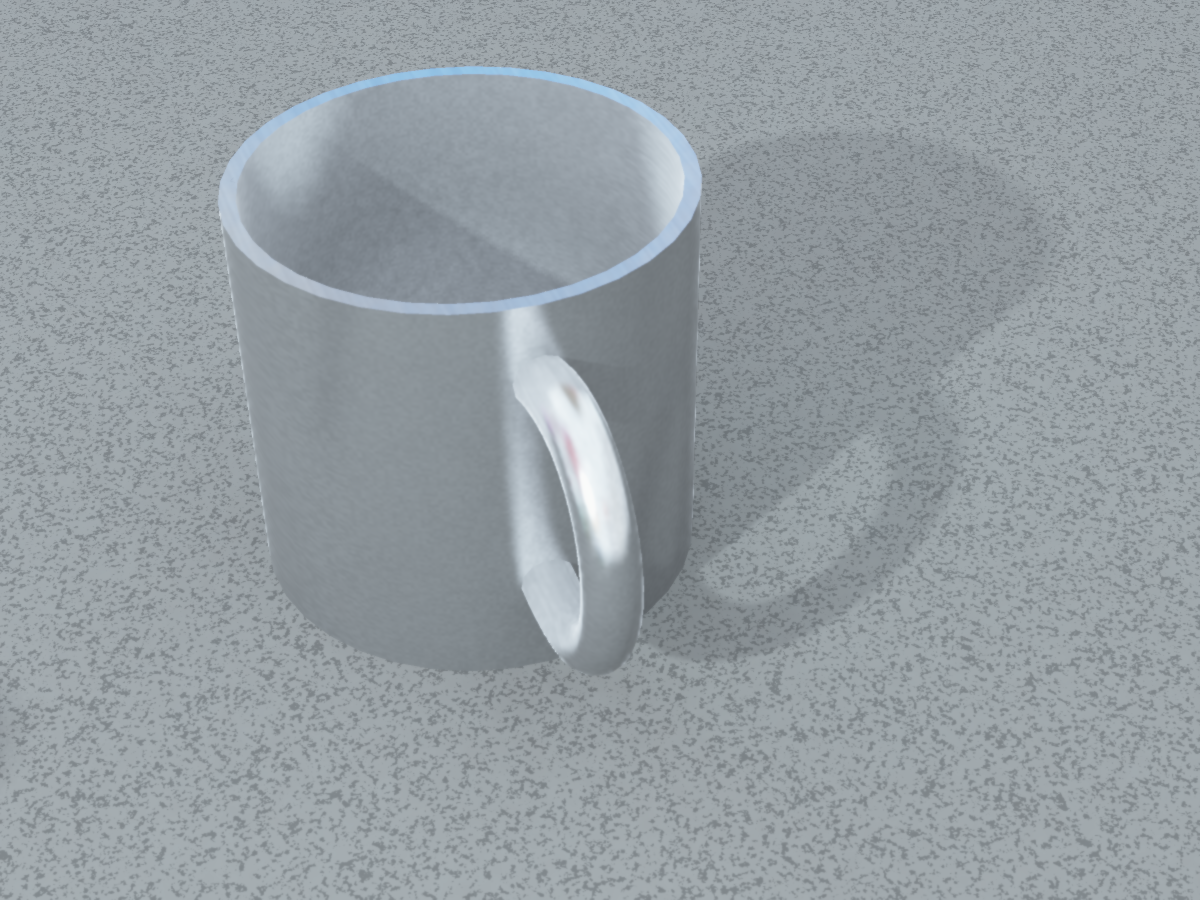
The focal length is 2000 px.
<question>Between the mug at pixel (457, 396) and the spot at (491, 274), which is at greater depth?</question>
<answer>The spot at (491, 274).</answer>
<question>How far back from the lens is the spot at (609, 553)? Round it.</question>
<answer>About 0.31 m.</answer>
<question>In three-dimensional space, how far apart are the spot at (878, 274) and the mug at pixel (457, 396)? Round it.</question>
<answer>About 0.17 m.</answer>
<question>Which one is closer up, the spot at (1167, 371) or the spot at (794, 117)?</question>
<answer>The spot at (1167, 371).</answer>
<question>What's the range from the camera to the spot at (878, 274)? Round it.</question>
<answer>About 0.46 m.</answer>
